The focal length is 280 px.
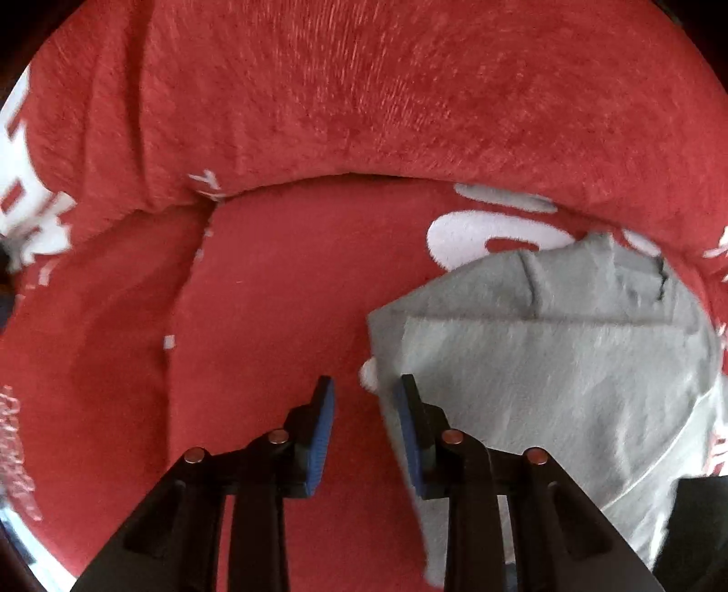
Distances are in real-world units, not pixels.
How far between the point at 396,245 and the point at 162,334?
0.17 m

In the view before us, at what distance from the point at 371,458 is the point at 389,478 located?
0.01 metres

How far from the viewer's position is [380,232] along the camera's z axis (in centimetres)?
16.7

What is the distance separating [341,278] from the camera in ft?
0.52

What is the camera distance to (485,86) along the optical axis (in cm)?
8.7

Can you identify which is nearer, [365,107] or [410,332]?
[365,107]

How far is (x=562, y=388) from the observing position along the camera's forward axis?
138 mm

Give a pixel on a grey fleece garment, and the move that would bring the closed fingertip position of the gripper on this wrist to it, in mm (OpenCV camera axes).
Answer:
(546, 364), offset (111, -1, 13)

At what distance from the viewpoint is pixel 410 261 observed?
16.0 centimetres

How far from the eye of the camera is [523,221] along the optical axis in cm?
17.5

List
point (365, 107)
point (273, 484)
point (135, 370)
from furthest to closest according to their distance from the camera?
point (135, 370) → point (365, 107) → point (273, 484)

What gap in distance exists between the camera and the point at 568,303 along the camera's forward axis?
16.3 cm

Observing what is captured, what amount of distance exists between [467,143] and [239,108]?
0.407 ft

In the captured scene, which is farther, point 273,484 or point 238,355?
point 238,355

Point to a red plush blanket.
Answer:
(273, 318)

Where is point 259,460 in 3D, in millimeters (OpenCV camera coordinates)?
(-28, 40, 64)

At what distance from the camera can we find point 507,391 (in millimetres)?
141

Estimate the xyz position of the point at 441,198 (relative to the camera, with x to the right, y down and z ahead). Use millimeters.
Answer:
(52, -75, 175)

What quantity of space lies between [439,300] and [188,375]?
0.534 ft
